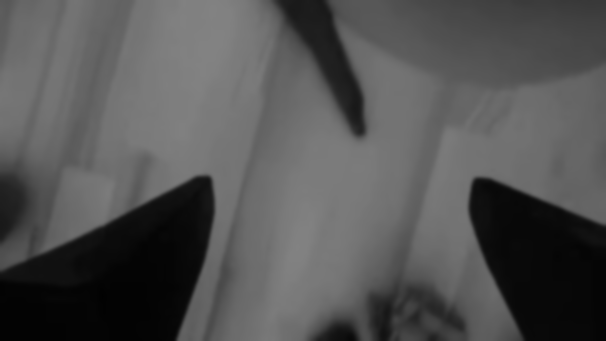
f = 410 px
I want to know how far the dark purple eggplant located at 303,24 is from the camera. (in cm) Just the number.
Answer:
28
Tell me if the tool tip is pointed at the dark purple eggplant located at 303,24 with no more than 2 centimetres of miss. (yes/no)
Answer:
No
